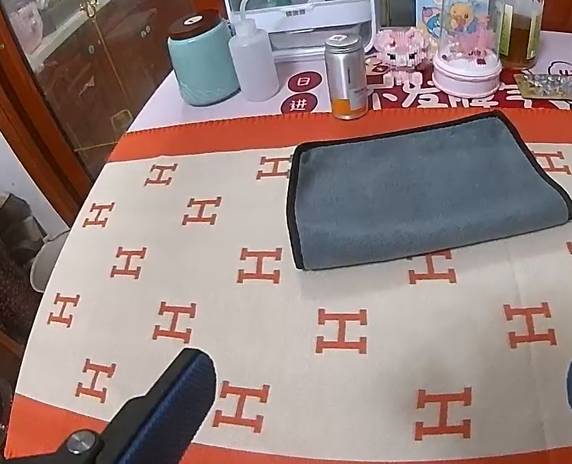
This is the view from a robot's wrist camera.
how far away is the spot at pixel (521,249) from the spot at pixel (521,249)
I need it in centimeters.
0.1cm
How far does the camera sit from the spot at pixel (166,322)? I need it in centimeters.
42.5cm
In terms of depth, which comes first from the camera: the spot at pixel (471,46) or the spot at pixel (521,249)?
The spot at pixel (521,249)
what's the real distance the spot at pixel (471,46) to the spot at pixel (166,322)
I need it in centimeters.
53.2cm
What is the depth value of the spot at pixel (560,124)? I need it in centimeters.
48.0cm
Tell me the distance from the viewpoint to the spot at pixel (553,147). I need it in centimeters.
45.5cm
